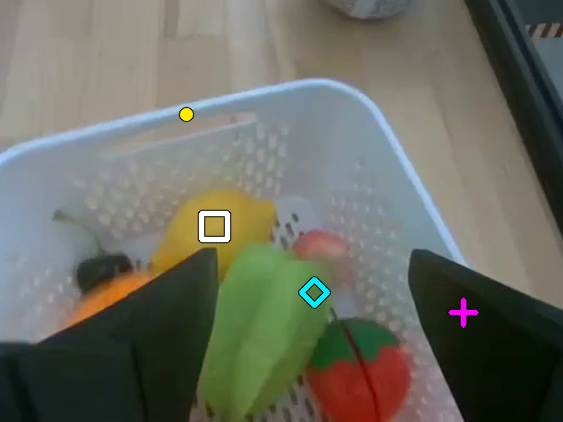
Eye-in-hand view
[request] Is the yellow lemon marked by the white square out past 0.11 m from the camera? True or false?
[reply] true
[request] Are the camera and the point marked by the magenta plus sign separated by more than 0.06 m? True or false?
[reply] true
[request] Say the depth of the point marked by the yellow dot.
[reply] 0.139 m
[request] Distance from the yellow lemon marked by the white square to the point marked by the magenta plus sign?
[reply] 0.109 m
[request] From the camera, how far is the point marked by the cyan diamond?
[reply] 0.161 m
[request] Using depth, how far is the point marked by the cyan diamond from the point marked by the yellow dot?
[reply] 0.088 m
